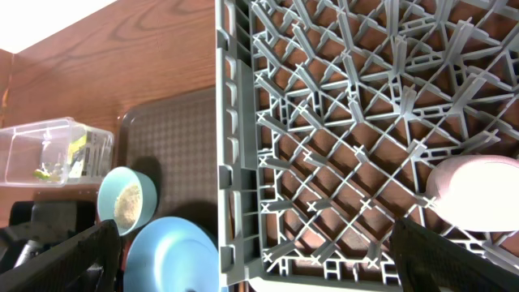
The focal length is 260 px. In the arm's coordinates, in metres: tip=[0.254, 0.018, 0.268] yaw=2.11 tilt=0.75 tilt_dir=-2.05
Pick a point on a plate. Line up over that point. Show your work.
Plate: at (172, 259)
Spot straight below the gripper: (352, 209)
Offset right in the image: about -0.295 m
Offset up in the image: about -0.092 m
Image right, in the arm's axes = (cos(yaw), sin(yaw)) = (cos(2.11), sin(2.11)) = (-0.513, 0.858)
Image up, in the arm's axes = (-sin(yaw), cos(yaw)) = (-0.858, -0.513)
Move = offset right * image right + offset up * image up = -0.295 * (-0.513, 0.858) + (-0.092) * (-0.858, -0.513) = (0.230, -0.206) m
Target = tip + move = (0.254, 0.018) + (0.230, -0.206) = (0.484, -0.188) m
Length of the move = sqrt(0.230^2 + (-0.206)^2) = 0.309 m
Lined up already (within 0.02 m)? 0.309 >= 0.02, so no
